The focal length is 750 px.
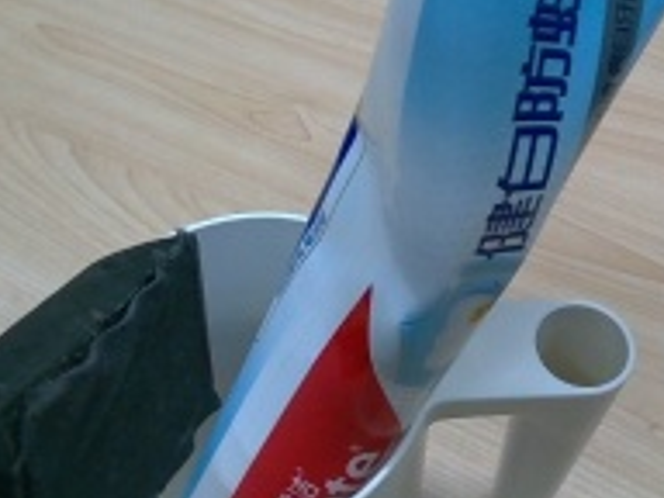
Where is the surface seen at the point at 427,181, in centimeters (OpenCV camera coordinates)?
(1.3, -0.9, 10.3)

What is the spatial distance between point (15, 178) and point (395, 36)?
264mm

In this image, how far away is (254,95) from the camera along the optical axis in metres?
0.348

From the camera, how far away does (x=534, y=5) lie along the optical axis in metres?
0.092

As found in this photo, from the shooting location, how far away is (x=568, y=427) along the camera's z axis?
0.516ft

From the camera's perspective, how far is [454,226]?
4.11 inches

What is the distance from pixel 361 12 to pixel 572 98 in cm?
29.9

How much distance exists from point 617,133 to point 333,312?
235 millimetres

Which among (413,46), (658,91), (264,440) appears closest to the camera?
(413,46)

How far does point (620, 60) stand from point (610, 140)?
22.9cm

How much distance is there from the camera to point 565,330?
15.6 cm

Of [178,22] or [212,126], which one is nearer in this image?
[212,126]

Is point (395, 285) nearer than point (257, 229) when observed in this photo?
Yes

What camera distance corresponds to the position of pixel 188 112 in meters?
0.343

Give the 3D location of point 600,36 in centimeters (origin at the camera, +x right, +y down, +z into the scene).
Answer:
(3.7, -3.0, 10.0)

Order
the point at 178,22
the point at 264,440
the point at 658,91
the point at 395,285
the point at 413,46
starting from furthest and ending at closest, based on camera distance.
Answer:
the point at 178,22 → the point at 658,91 → the point at 264,440 → the point at 395,285 → the point at 413,46

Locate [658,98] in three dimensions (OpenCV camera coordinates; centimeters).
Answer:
(15.3, -7.1, 33.1)

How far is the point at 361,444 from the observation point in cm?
13.7

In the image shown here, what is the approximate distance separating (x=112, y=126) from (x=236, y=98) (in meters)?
0.053

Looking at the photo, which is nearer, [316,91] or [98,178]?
[98,178]

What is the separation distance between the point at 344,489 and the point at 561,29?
0.092m

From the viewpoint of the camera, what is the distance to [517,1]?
0.090 m

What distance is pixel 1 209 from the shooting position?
317mm
